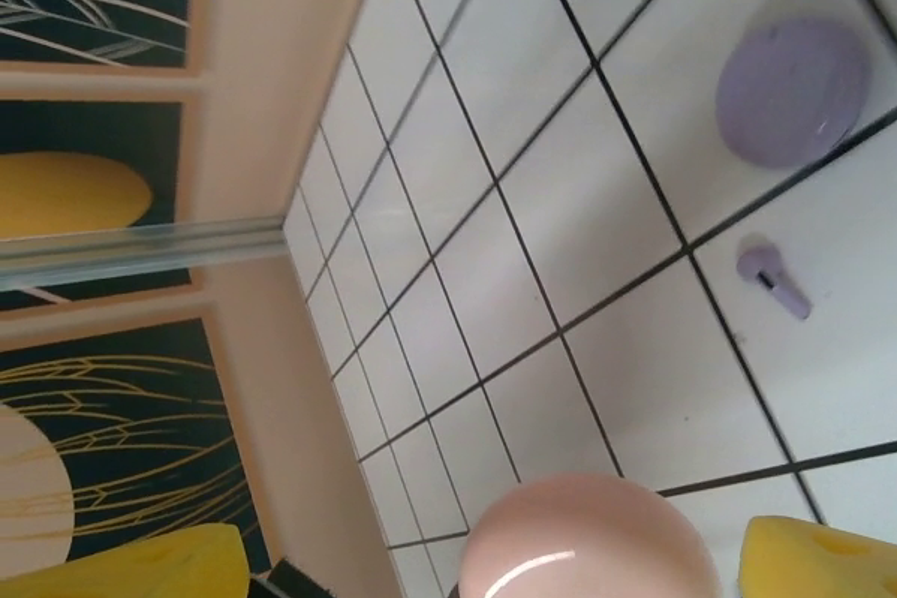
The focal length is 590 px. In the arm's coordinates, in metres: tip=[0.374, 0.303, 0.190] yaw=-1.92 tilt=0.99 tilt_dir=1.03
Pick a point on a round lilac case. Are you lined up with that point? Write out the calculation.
Round lilac case: at (794, 83)
Spot straight below the gripper: (572, 515)
Gap right in the picture ≈ -0.050 m, ignoring height (the point only appears right of the landing spot because of the viewpoint)
Gap up in the picture ≈ 0.079 m
Picture right, in the arm's axes = (cos(yaw), sin(yaw)) = (cos(-1.92), sin(-1.92)) = (-0.342, -0.940)
Picture up, in the arm's axes = (-sin(yaw), cos(yaw)) = (0.940, -0.342)
Move = gap right × picture right + gap up × picture up = -0.050 × (-0.342, -0.940) + 0.079 × (0.940, -0.342) = (0.091, 0.020) m
Target = tip + move = (0.374, 0.303) + (0.091, 0.020) = (0.465, 0.323) m
Distance to move = √(0.091² + 0.020²) = 0.093 m
Lined up (within 0.02 m)? 0.093 ≥ 0.02, so no
